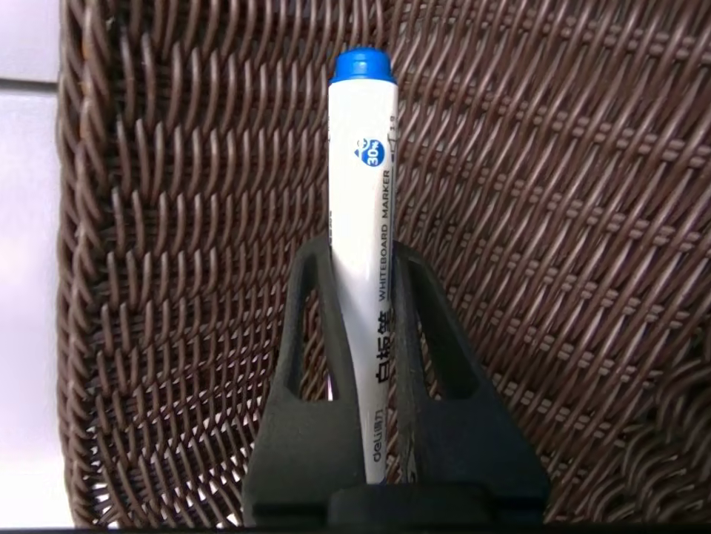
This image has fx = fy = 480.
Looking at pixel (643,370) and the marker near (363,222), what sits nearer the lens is the marker near (363,222).
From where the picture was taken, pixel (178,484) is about 204 mm away.
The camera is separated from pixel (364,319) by 126 mm.
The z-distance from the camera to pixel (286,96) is 155 mm.
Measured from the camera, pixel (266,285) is 193 mm away.
